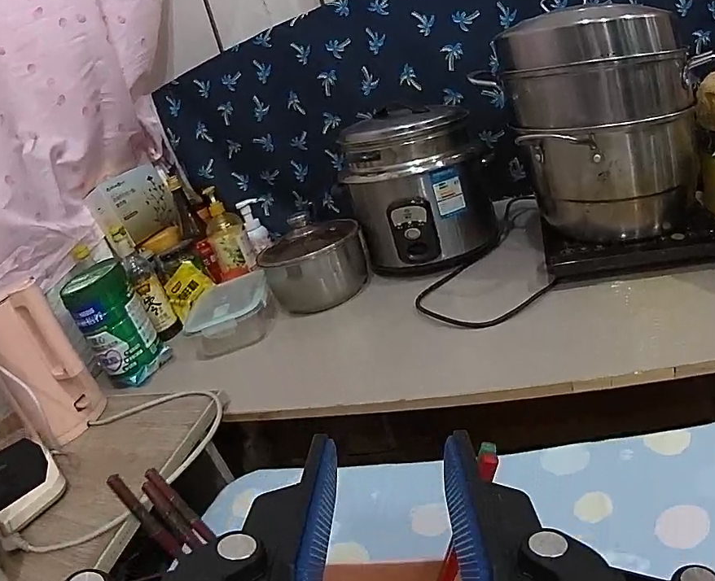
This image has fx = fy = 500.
In camera coordinates, the spot at pixel x=276, y=84 has a depth of 41.6 inches.
Between the spot at pixel x=197, y=167 and the spot at pixel x=543, y=161, the distance is 34.5 inches.
The vector from the spot at pixel x=276, y=84 to the spot at pixel x=473, y=175 has a length of 20.7 inches.
The z-distance from the camera to the spot at pixel x=382, y=476 is 20.3 inches.
Relative to the camera, the spot at pixel x=528, y=145 sits at a depth of 26.5 inches.
Weighing the spot at pixel x=454, y=160 against the spot at pixel x=543, y=161 for camera distance, the nearer is the spot at pixel x=543, y=161.
